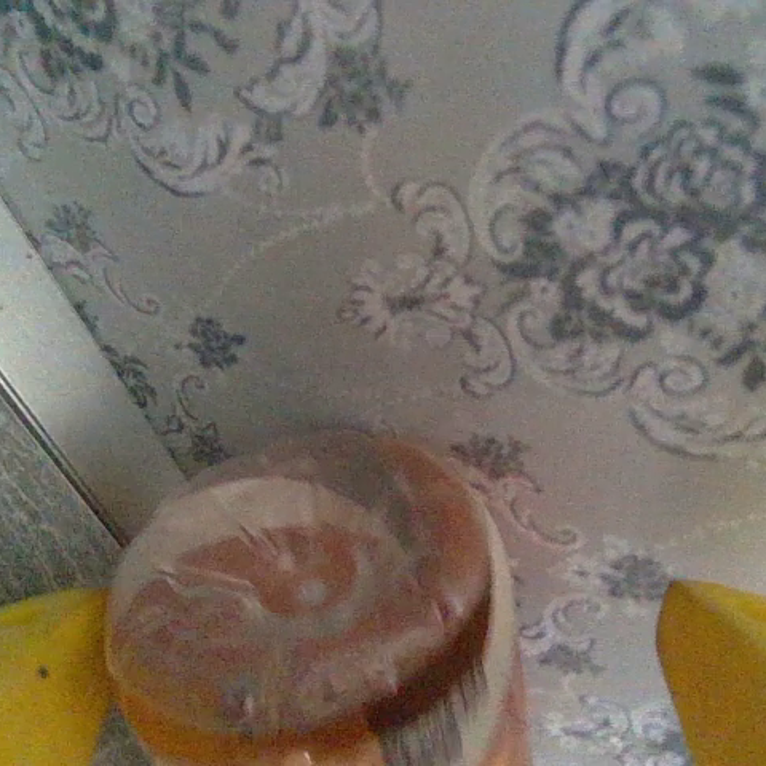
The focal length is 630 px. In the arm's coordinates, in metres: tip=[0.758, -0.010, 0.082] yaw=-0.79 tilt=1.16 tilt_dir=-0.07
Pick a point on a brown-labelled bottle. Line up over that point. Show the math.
Brown-labelled bottle: pixel (319, 607)
Going straight down, the gripper lands at: (383, 619)
Gap right in the picture: about -0.020 m
Gap up in the picture: about 0.004 m
Picture right, in the arm's axes = (cos(yaw), sin(yaw)) = (cos(-0.79), sin(-0.79)) = (0.704, -0.710)
Picture up, in the arm's axes = (-sin(yaw), cos(yaw)) = (0.710, 0.704)
Move = gap right * picture right + gap up * picture up = -0.020 * (0.704, -0.710) + 0.004 * (0.710, 0.704) = (-0.011, 0.017) m
New position = tip + move = (0.758, -0.010) + (-0.011, 0.017) = (0.747, 0.007) m
Distance to move = sqrt((-0.011)^2 + 0.017^2) = 0.02025 m
Lined up to begin with (within 0.02 m)? 0.02025 >= 0.02, so no
